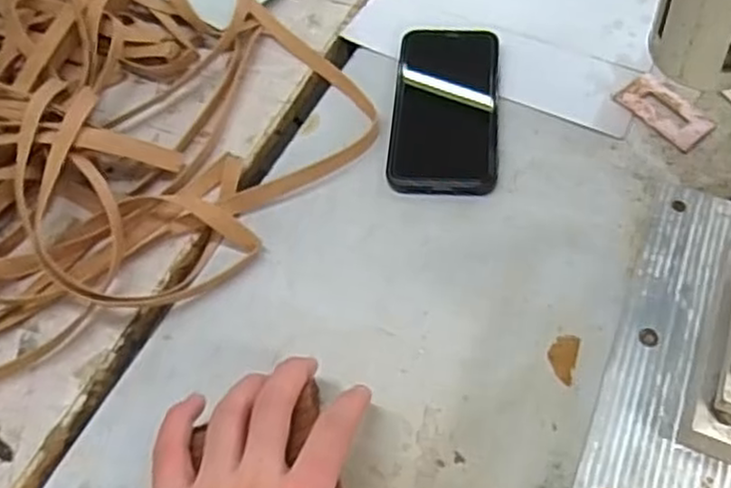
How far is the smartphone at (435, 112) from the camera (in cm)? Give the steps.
Edges: (439, 29), (439, 194)
True size parallel to the image plane ≈ 12.2 cm
Apparent size = 194 - 29 = 165 px
Focal length ≈ 720 px
Depth = focal length * true size / apparent size = 720 * 12.2 / 165 = 53.2 cm
